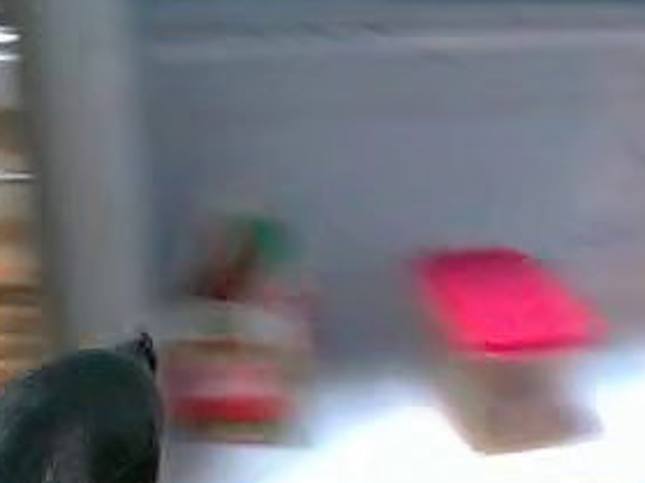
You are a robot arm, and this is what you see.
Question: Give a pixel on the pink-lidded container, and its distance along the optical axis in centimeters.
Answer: (507, 322), 42.5 centimetres

